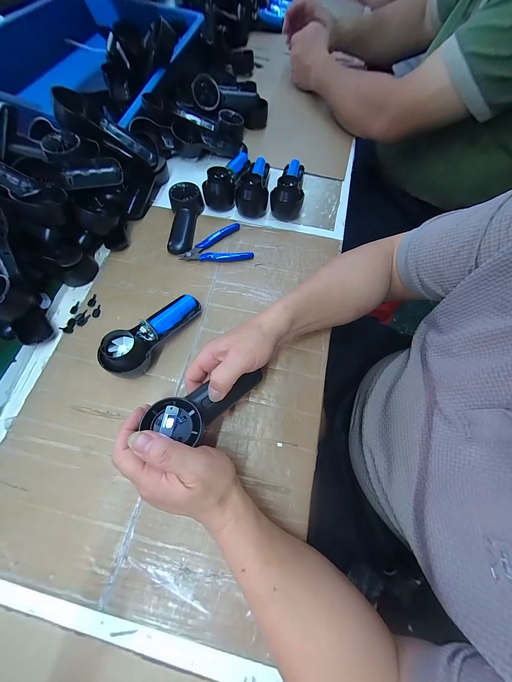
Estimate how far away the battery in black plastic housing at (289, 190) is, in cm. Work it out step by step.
Edge pixels: (292, 159), (292, 221)
True span across the view: about 11.6 cm
Apparent span = 221 - 159 = 62 px
Focal length: about 230 px
Distance from the camera = focal length * true span / apparent span = 230 * 11.6 / 62 = 43.0 cm
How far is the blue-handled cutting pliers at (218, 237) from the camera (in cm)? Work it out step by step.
Edge pixels: (180, 257), (239, 227)
True span across the view: about 11.5 cm
Apparent span = sqrt((239 - 180)^2 + (257 - 227)^2) = 66 px
Distance from the camera = focal length * true span / apparent span = 230 * 11.5 / 66 = 40.1 cm
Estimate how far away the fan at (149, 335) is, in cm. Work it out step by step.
Edge pixels: (98, 362), (201, 309)
True span across the view: about 16.0 cm
Apparent span = sqrt((201 - 98)^2 + (362 - 309)^2) = 116 px
Distance from the camera = focal length * true span / apparent span = 230 * 16.0 / 116 = 31.7 cm
